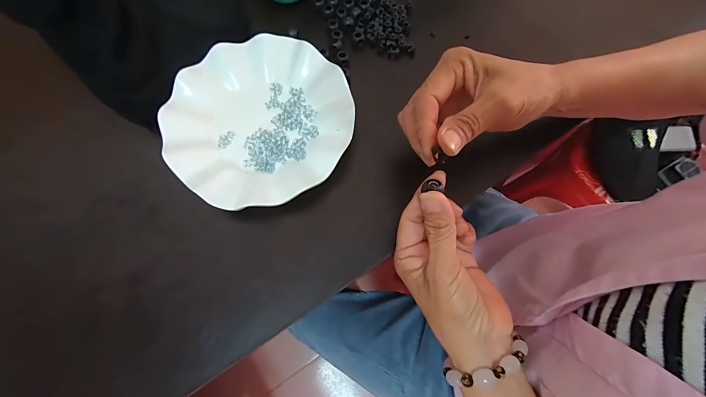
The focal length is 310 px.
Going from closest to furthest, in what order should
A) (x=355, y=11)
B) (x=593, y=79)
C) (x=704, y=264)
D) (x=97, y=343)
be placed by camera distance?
(x=704, y=264)
(x=593, y=79)
(x=97, y=343)
(x=355, y=11)

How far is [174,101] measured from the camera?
1.032 feet

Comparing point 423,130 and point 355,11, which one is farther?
point 355,11

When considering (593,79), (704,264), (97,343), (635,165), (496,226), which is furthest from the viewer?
(635,165)

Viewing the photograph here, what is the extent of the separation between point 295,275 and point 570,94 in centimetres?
27.6

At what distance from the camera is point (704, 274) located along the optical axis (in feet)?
0.543

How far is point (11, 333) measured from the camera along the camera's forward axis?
29.1 cm

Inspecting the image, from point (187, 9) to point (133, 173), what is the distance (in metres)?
0.178

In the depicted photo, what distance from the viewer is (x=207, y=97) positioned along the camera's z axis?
0.324m

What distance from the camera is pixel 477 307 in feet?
0.696

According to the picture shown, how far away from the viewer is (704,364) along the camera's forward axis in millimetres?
153

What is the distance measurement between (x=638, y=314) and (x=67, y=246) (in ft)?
1.534

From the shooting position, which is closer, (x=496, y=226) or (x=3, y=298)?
(x=3, y=298)

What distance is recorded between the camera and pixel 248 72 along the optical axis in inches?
13.15

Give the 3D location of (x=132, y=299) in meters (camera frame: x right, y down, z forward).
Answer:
(-0.208, 0.095, 0.293)

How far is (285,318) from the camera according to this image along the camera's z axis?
0.272 m

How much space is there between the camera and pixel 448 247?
21.5 centimetres

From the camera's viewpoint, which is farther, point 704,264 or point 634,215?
point 634,215

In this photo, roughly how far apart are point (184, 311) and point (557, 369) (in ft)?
1.000

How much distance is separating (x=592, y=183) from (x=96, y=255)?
0.810m

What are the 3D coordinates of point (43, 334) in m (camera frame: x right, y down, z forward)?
(-0.290, 0.127, 0.292)

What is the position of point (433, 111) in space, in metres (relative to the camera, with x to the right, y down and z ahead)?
(0.057, -0.062, 0.223)

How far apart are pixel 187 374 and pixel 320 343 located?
0.226 meters
